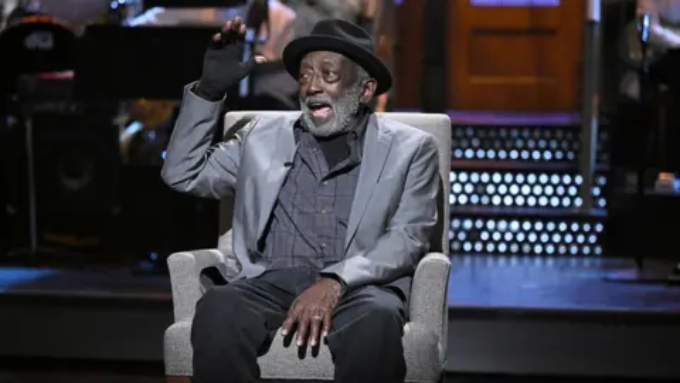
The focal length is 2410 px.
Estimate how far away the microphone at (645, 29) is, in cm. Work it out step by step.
Edge pixels: (645, 12), (643, 47)
Physical span across the line of sight ≈ 15.6 cm
Span in pixels = √((645 - 643)² + (47 - 12)²) = 35 px
Distance from the camera = focal length · physical span / span in pixels = 2410 · 15.6 / 35 = 1074.2 cm
